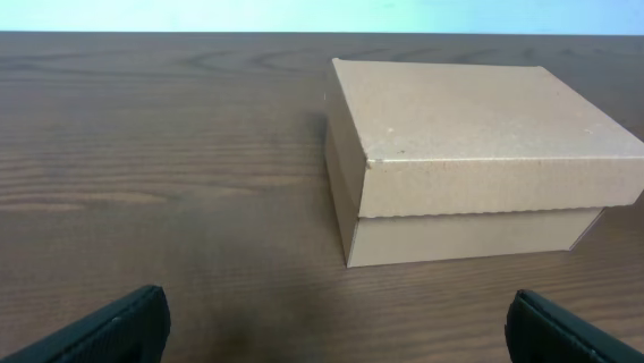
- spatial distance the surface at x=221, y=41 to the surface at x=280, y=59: 10 centimetres
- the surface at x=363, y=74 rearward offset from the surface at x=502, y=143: 6 centimetres
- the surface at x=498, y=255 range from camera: 29 centimetres
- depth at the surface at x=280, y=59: 51 centimetres
